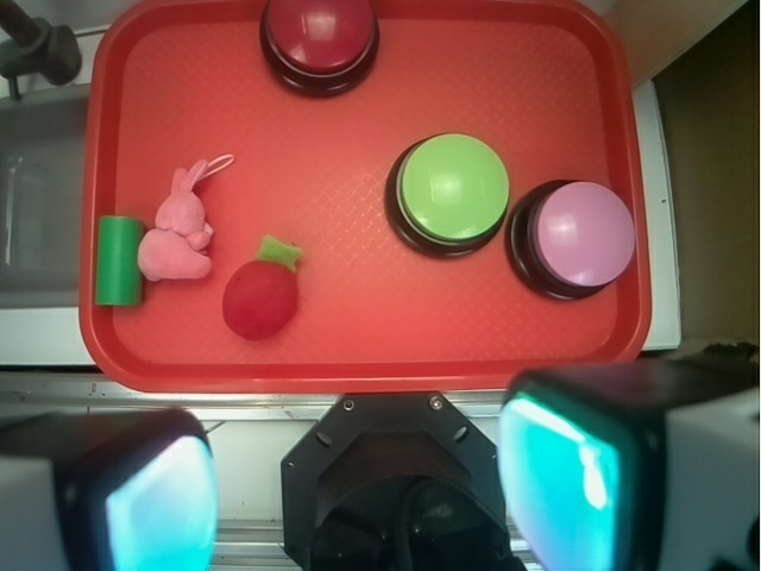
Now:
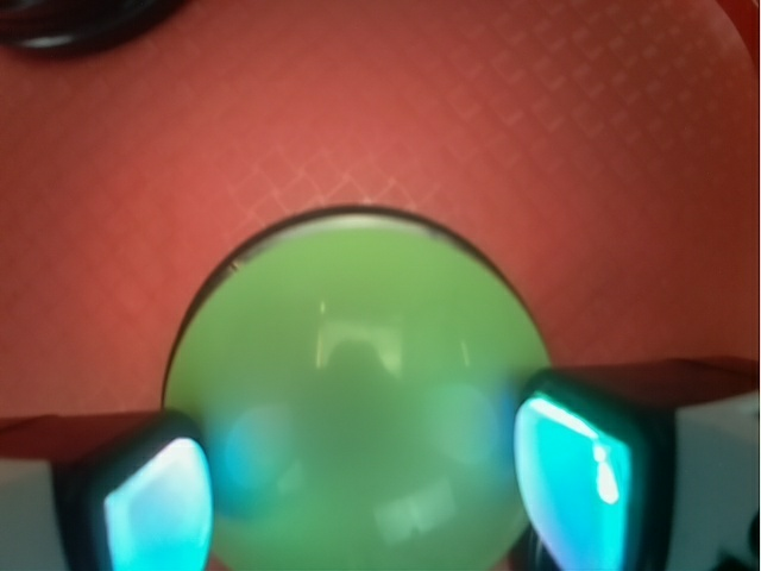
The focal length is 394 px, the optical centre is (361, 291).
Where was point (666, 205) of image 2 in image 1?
[539, 121]
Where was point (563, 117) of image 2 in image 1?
[494, 97]
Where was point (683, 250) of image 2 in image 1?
[548, 137]
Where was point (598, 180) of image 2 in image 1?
[510, 117]
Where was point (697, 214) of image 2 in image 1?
[553, 123]
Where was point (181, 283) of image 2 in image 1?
[371, 171]
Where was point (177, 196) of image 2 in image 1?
[365, 142]
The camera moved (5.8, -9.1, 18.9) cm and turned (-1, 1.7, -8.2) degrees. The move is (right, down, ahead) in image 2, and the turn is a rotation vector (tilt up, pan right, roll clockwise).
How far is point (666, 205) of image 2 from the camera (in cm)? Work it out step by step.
Same point in image 1: (539, 121)
Lens distortion: too large to triangulate
Depth ≈ 10.7 cm
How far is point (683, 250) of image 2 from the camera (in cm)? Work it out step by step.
Same point in image 1: (548, 137)
Lens distortion: too large to triangulate
Depth ≈ 10.7 cm
